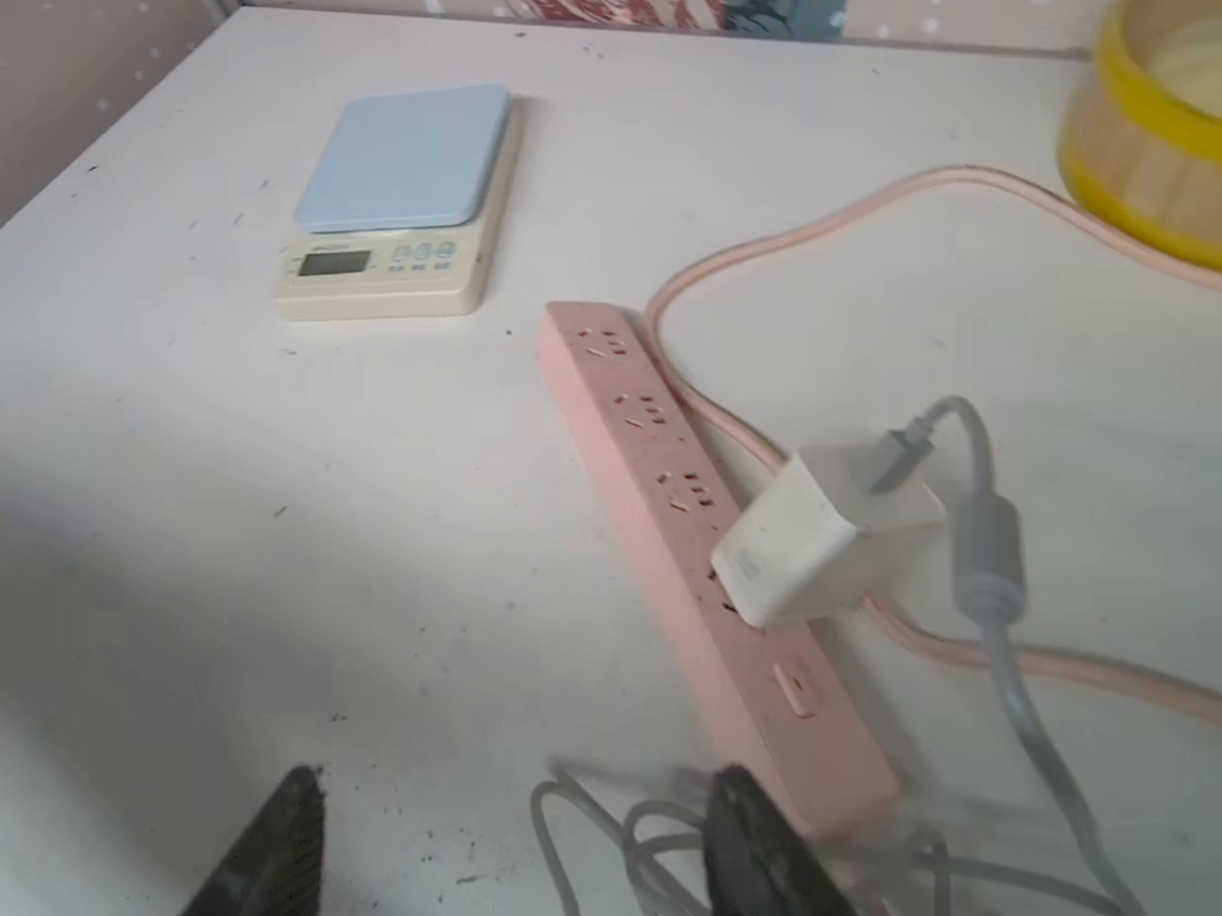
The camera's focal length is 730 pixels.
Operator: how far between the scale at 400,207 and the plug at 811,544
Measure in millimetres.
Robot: Best guess: 310 mm.
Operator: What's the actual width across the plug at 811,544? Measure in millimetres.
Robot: It's about 60 mm across.
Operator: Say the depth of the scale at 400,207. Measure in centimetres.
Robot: That's 44.8 cm.
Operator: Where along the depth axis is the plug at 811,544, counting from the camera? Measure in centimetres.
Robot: Looks like 23.0 cm.
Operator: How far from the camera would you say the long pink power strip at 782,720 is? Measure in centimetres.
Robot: Maybe 23.6 cm.
